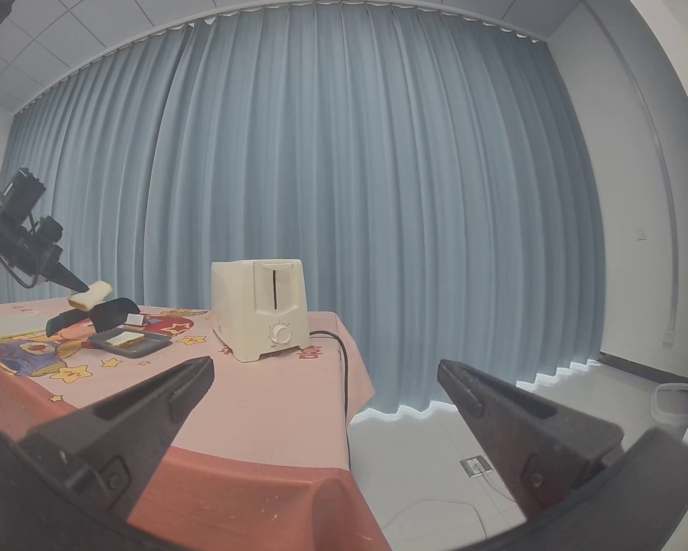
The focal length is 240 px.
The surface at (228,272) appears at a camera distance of 38.3 centimetres.
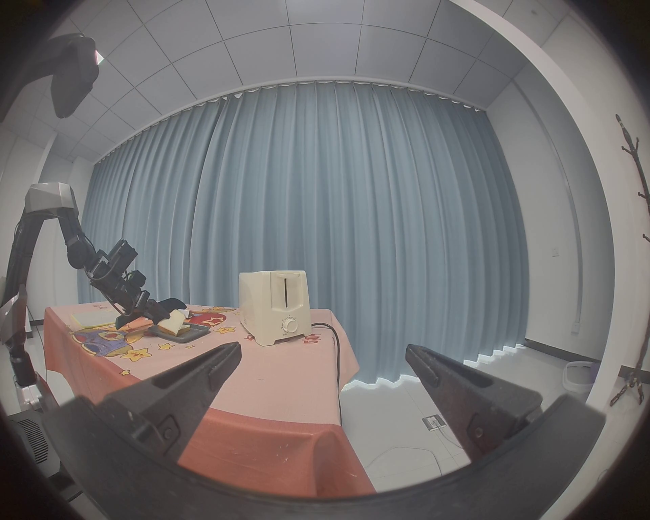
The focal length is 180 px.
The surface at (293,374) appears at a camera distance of 24.4 centimetres.
